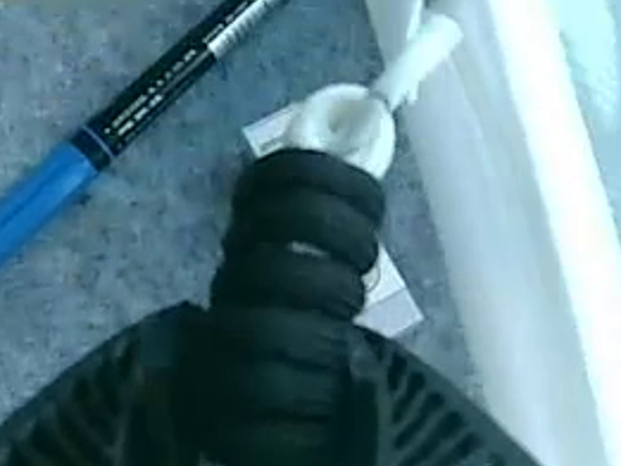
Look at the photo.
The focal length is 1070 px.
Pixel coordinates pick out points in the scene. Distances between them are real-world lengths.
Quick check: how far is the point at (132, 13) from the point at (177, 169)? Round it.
0.04 metres.
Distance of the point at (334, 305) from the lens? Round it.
0.12 metres.
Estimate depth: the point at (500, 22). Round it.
0.16 metres.
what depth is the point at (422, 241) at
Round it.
0.26 metres.
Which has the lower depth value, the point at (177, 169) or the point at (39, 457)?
The point at (39, 457).
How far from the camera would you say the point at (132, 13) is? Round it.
0.27 metres.
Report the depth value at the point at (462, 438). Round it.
0.11 metres.
